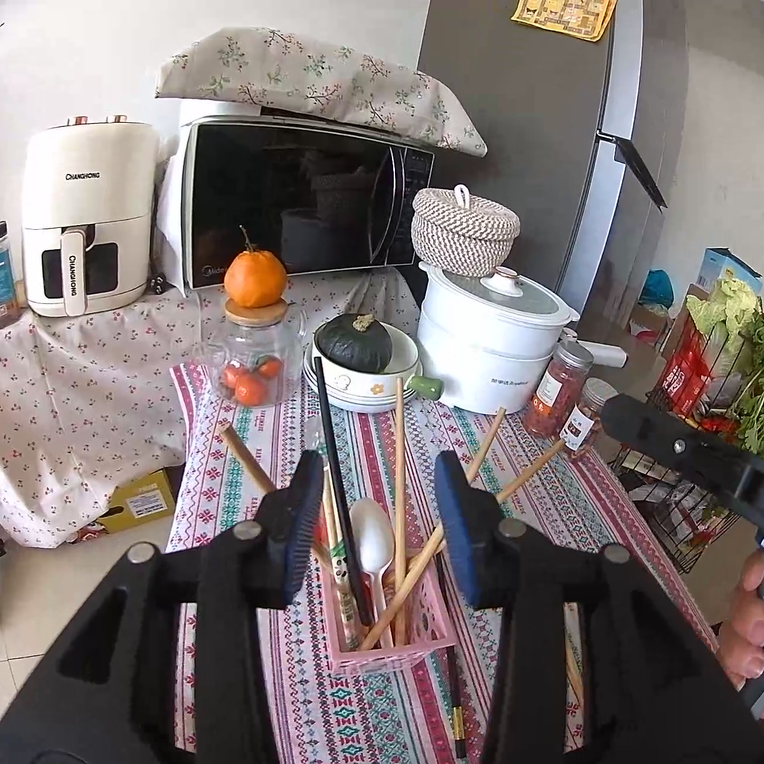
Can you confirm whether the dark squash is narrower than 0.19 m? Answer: yes
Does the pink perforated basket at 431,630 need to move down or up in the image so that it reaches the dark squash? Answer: up
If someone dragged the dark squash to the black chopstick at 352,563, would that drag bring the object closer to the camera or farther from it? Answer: closer
